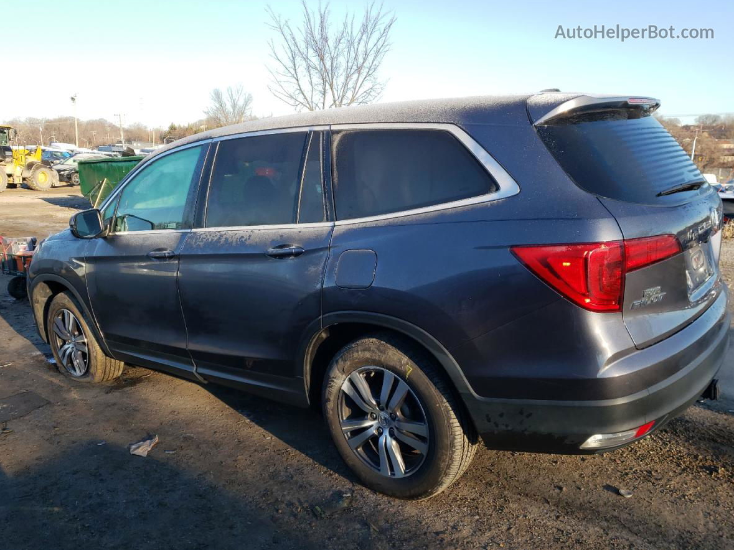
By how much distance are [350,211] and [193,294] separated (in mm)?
1199

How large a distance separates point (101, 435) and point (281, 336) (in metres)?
1.53

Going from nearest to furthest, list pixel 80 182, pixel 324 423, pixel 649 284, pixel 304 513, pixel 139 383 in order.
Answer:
1. pixel 649 284
2. pixel 304 513
3. pixel 324 423
4. pixel 139 383
5. pixel 80 182

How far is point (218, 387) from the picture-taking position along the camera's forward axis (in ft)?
15.0

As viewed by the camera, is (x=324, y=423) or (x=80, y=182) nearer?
(x=324, y=423)

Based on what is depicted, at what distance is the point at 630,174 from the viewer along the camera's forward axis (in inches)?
99.8

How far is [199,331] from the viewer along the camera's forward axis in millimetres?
3560

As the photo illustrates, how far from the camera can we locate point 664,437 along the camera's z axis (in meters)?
3.47

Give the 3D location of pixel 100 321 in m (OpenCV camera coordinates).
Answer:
(-1.95, 0.34, 4.26)

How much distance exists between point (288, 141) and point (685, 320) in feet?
7.17

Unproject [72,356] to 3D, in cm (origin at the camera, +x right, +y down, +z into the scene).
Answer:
(-237, 66, 467)

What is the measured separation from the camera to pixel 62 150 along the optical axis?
47.0 meters

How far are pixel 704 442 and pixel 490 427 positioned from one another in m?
1.65

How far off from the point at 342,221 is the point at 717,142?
6604 centimetres

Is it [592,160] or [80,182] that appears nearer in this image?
[592,160]

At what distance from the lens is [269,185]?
3333mm

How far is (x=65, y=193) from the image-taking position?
27274 millimetres

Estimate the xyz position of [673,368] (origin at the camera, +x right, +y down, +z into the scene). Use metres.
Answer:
(1.26, 0.39, 2.44)

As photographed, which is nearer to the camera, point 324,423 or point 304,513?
point 304,513

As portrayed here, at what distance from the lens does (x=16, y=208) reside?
20.1m

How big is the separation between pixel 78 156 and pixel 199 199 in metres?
35.1

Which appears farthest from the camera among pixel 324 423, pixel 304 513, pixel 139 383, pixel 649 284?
pixel 139 383

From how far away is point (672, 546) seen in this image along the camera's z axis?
2514 mm
